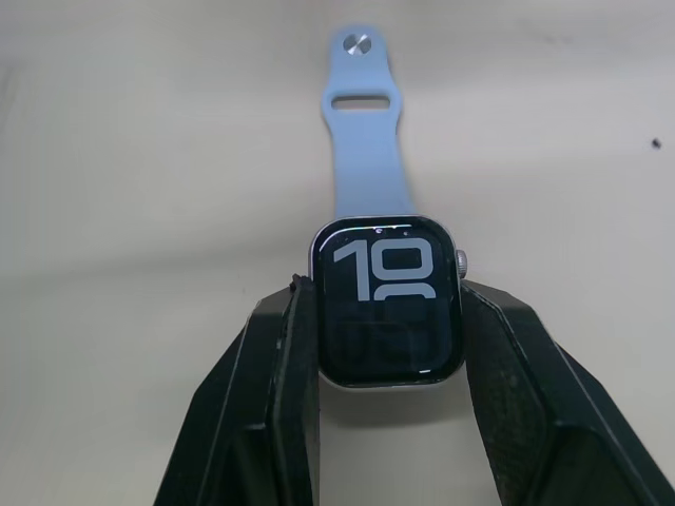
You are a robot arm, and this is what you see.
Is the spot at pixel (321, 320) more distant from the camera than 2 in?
yep
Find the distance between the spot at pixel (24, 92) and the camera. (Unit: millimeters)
~137 mm
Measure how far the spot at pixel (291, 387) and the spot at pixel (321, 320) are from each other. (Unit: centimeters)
~3.0 cm
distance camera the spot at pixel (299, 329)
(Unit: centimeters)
~7.4 cm
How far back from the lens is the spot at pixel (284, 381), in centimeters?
~6.3 cm
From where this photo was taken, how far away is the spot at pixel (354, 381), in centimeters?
~8.9 cm
